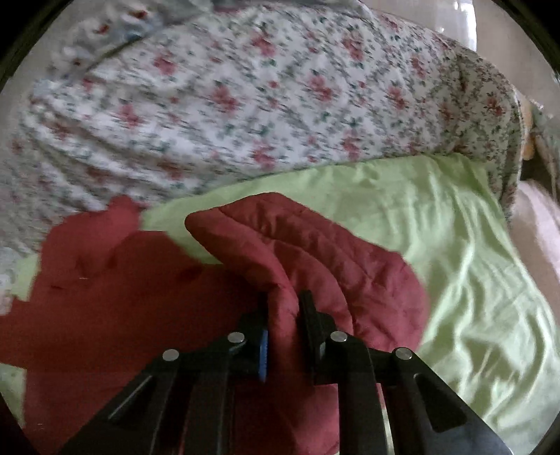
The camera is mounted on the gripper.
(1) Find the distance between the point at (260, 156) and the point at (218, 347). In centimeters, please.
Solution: around 28.2 centimeters
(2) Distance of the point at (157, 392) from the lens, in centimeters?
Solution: around 4.5 centimeters
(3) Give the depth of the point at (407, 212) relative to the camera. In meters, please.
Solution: around 0.261 meters
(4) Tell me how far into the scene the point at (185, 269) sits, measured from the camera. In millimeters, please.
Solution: around 201 millimeters
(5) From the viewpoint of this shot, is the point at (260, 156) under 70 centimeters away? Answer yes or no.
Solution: yes
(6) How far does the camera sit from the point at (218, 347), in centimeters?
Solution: around 7.1 centimeters
